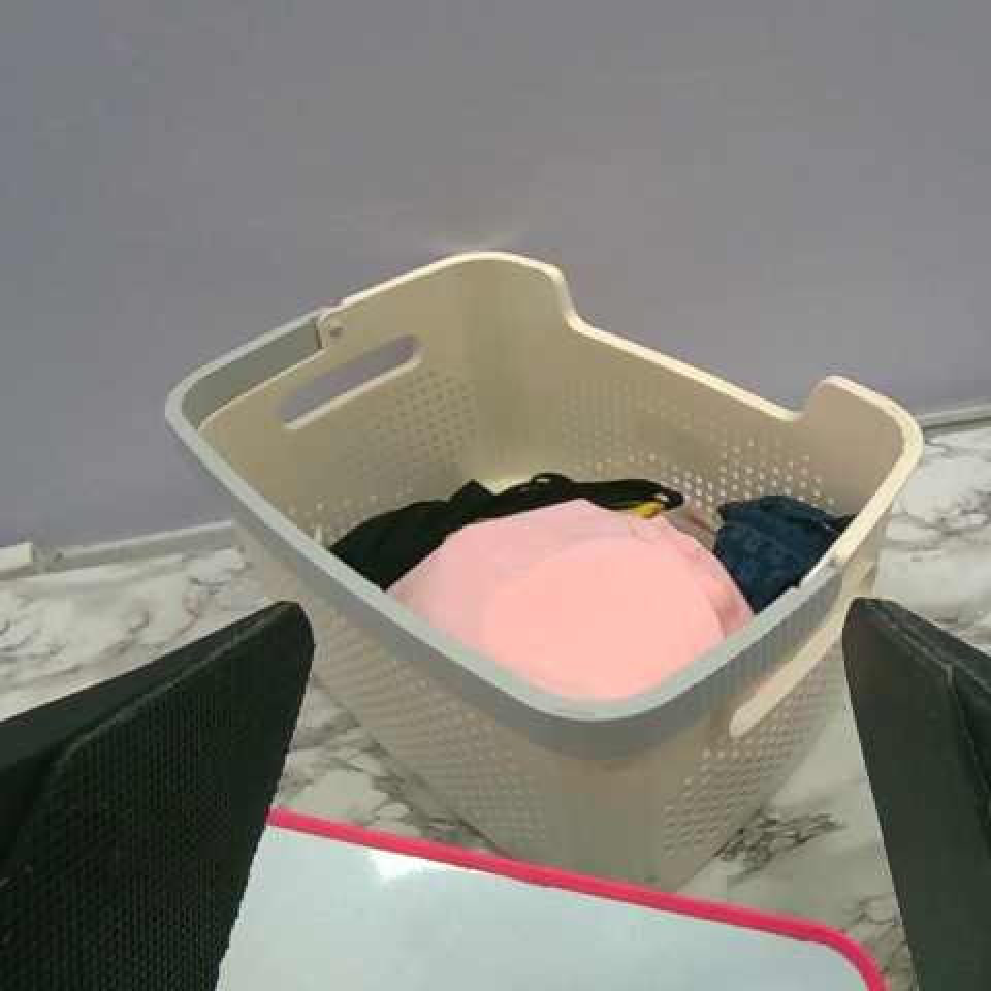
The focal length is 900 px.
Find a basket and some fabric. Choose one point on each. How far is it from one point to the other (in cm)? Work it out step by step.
Basket: at (473, 387), depth ≈ 67.5 cm
Fabric: at (777, 535), depth ≈ 50.7 cm
Gap across the image ≈ 22.6 cm
Depth gap = 67.5 - 50.7 = 16.8 cm
Straight-line distance = sqrt(gap across the image^2 + depth gap^2) = sqrt(22.6^2 + 16.8^2) = 28.2 cm
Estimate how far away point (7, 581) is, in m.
0.677
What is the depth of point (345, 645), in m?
0.452
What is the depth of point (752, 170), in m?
0.626
